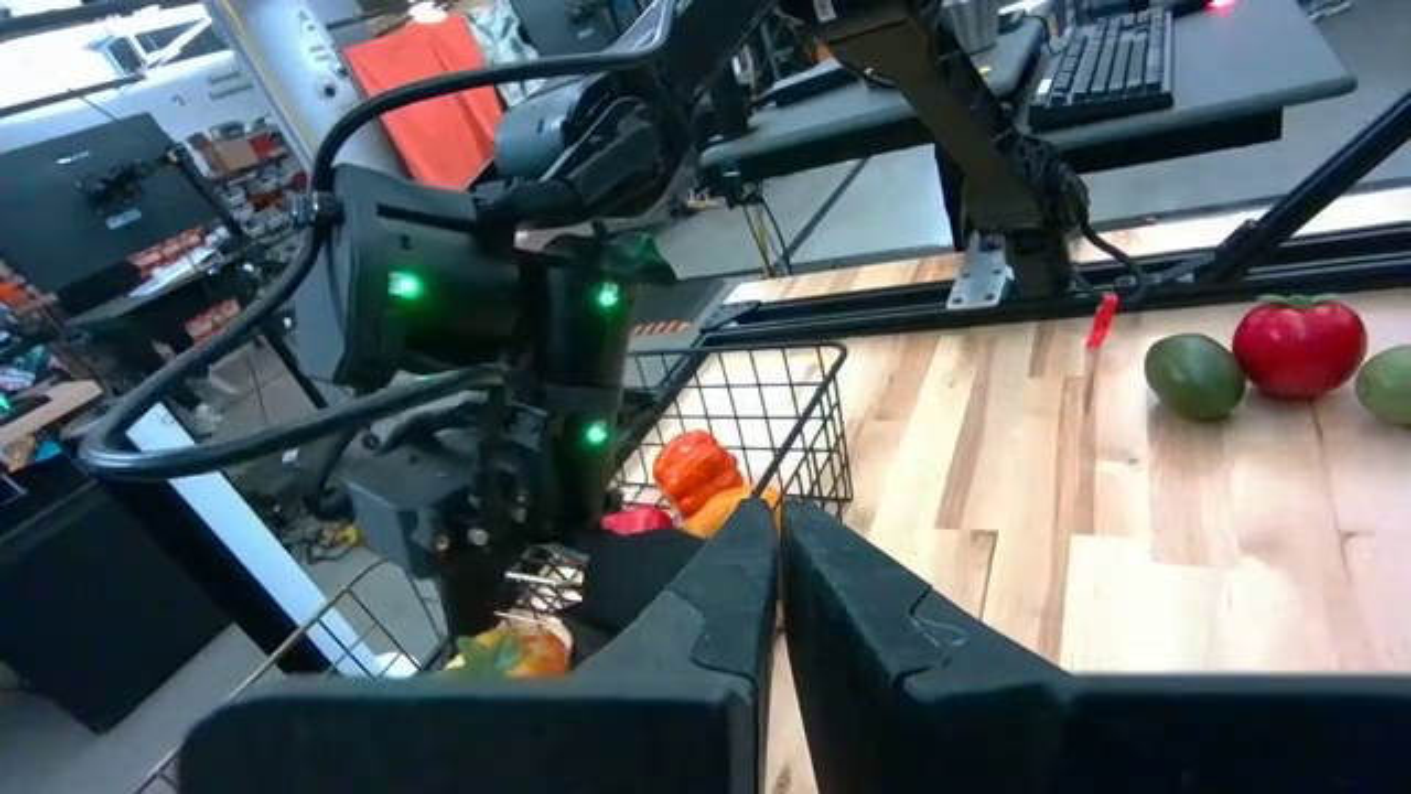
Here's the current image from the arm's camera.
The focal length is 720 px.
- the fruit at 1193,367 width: 6.3 cm
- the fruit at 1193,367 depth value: 47.8 cm
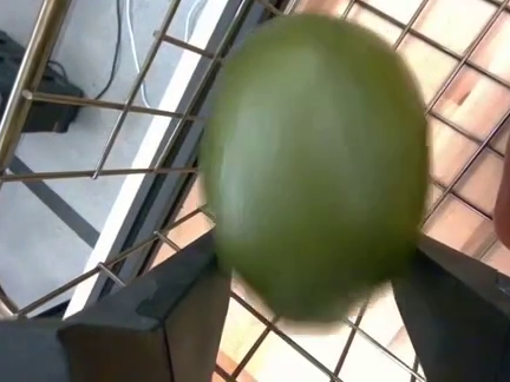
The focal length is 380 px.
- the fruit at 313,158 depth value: 6.6 cm
